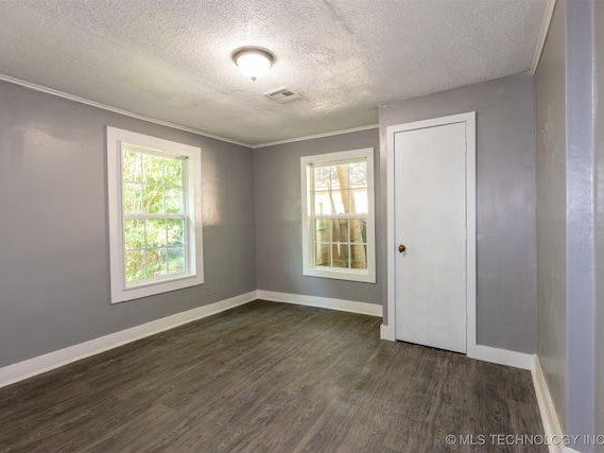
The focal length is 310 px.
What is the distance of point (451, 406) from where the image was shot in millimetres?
2073

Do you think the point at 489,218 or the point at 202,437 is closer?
the point at 202,437

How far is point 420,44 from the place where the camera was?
2.12 meters

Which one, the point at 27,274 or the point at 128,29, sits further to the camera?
the point at 27,274

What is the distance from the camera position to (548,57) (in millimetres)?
1914

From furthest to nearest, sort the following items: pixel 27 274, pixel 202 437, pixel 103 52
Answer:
1. pixel 27 274
2. pixel 103 52
3. pixel 202 437

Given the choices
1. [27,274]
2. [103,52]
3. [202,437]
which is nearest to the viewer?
[202,437]

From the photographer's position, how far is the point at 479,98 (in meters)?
2.76

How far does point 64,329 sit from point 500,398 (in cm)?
364

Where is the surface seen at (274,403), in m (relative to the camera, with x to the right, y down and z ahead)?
(-0.19, 1.25, 2.15)

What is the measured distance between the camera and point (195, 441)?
5.85 ft

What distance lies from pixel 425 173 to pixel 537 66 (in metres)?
1.13

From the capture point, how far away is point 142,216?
350 cm

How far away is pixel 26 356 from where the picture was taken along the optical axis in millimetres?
2551

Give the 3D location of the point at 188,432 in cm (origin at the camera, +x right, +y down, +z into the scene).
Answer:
(-70, 126, 187)

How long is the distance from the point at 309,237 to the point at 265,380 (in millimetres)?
2426

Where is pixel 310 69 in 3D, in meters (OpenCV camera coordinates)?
(0.07, -1.26, 2.45)

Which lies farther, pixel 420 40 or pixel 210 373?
pixel 210 373

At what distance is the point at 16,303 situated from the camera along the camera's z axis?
8.23 feet

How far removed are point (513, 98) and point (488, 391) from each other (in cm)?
238

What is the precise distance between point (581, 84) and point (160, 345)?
3.79 meters

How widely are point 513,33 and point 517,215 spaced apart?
1388mm

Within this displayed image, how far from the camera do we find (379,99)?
3086 millimetres
